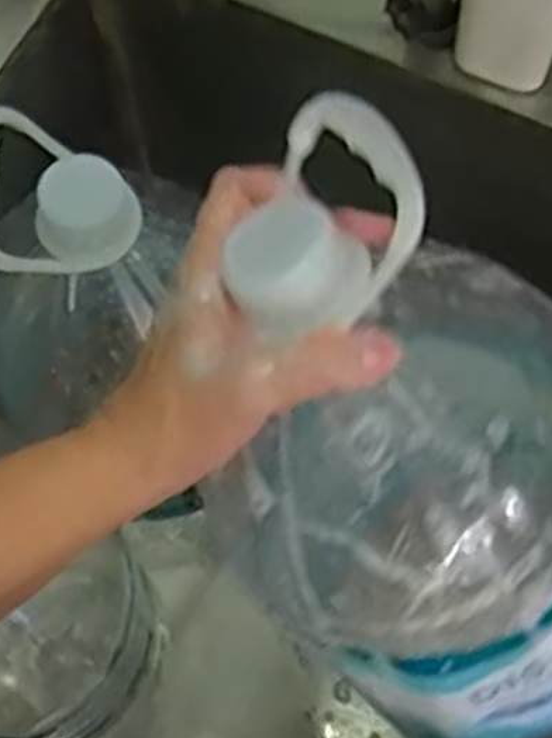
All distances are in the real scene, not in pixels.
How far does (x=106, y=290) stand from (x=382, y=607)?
0.266 meters

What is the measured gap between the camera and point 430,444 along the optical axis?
0.385 meters

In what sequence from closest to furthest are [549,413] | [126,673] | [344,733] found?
[549,413], [126,673], [344,733]

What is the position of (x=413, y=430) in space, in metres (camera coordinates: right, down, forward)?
(0.053, 0.024, 0.384)

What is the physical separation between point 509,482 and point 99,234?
276 mm

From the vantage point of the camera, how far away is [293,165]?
0.412m

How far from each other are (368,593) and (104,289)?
10.32 inches

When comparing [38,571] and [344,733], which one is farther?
[344,733]

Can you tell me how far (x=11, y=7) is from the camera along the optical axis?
655 millimetres

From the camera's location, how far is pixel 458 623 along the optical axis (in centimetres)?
41.8

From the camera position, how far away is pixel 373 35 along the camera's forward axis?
63.4 cm

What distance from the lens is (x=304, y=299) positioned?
1.225 feet

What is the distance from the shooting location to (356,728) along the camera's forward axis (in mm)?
827

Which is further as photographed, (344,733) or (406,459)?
(344,733)

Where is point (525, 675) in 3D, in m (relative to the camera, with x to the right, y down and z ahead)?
(0.120, 0.146, 0.466)

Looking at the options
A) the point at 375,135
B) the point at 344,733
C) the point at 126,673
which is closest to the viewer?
the point at 375,135

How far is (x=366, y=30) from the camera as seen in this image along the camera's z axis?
63.8cm

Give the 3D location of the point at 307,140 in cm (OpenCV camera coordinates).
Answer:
(1.3, -8.8, 41.0)

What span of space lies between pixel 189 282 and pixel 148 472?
7.5cm

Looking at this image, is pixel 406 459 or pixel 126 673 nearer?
pixel 406 459

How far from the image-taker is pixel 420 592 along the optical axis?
15.71 inches

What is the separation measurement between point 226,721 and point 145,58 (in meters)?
0.555

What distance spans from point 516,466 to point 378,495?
0.056 metres
